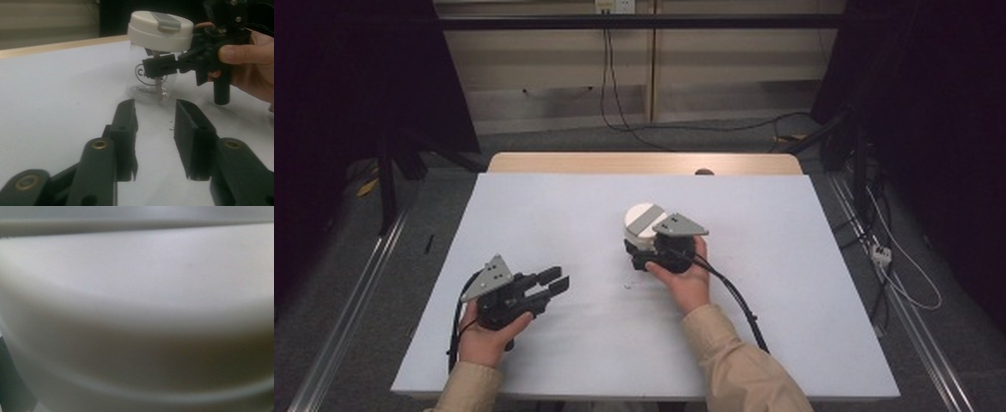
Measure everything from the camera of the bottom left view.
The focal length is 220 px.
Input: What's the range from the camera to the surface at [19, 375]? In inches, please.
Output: 2.7
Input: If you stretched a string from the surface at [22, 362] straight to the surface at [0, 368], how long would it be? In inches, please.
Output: 0.4
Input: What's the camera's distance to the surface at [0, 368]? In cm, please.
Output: 6.9
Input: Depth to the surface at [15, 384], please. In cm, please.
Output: 7.0
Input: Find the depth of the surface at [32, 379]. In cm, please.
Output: 6.9
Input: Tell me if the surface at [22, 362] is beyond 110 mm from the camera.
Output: No
